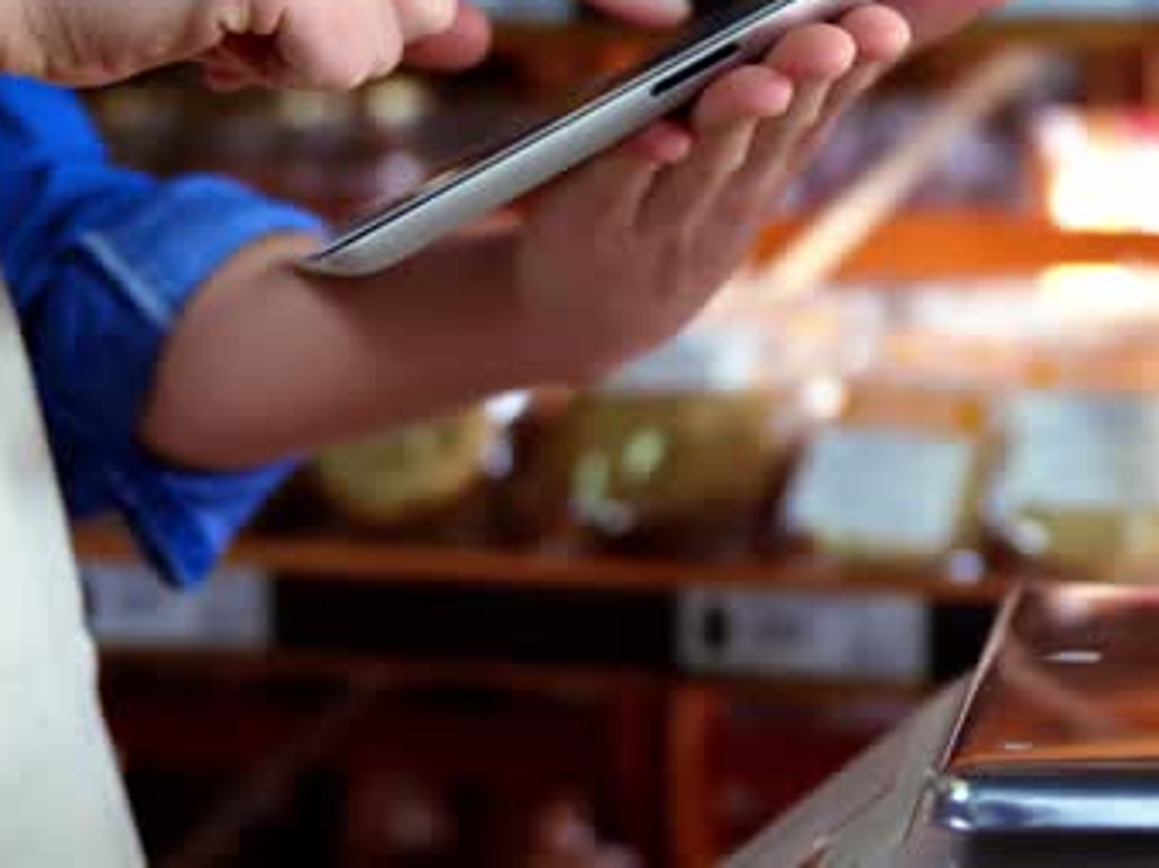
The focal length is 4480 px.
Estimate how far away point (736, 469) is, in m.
1.918
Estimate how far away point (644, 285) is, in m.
1.254
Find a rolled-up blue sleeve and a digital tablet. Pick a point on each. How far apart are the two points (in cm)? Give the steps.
Rolled-up blue sleeve: at (114, 309), depth ≈ 132.1 cm
Digital tablet: at (668, 76), depth ≈ 110.3 cm
Offset in the image plane ≈ 17.7 cm
Depth offset = 132.1 - 110.3 = 21.8 cm
Distance = √(offset in the image plane² + depth offset²) = √(17.7² + 21.8²) = 28.1 cm
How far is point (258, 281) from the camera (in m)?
1.320
